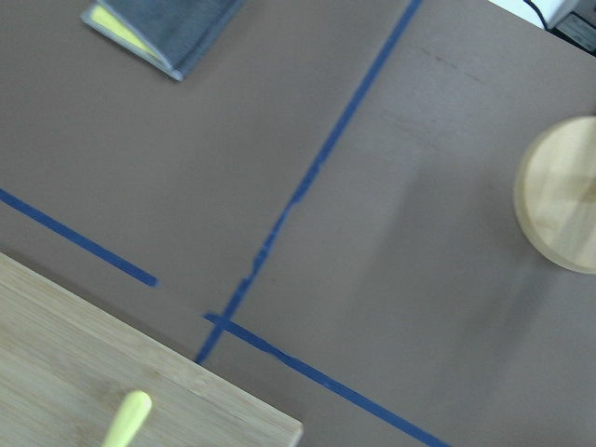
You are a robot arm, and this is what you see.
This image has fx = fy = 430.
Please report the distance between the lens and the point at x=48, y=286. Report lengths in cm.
37.2

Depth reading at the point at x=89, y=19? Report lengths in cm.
39.9

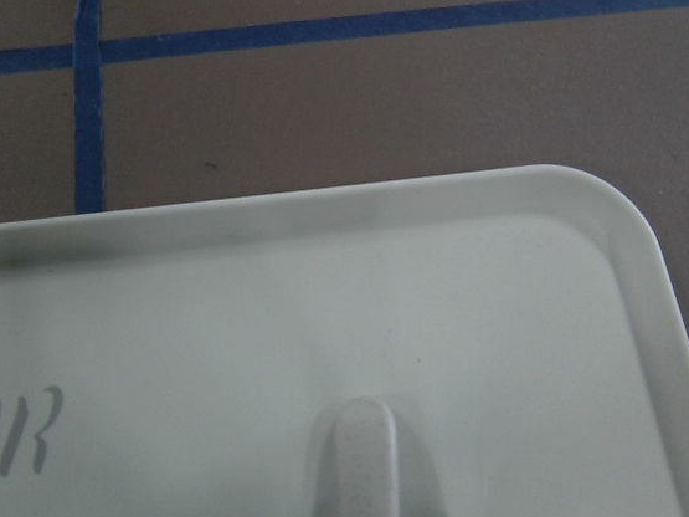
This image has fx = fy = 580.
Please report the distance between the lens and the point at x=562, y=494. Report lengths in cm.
16.8

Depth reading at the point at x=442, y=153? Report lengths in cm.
20.3

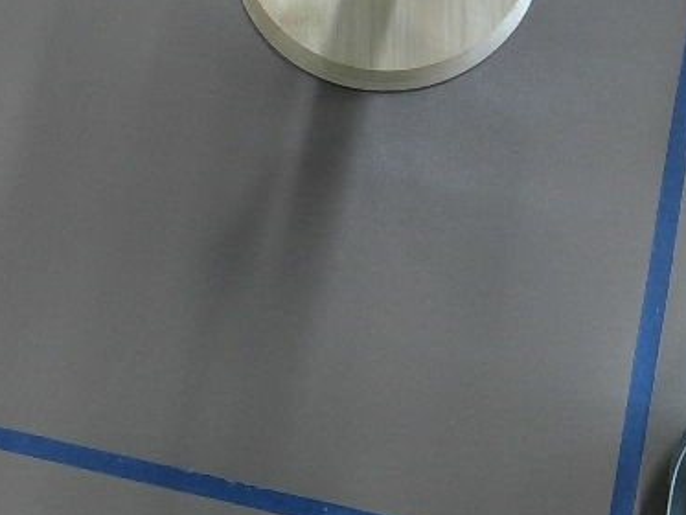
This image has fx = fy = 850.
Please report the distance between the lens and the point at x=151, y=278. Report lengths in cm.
39.4

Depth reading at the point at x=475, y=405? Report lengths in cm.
38.3

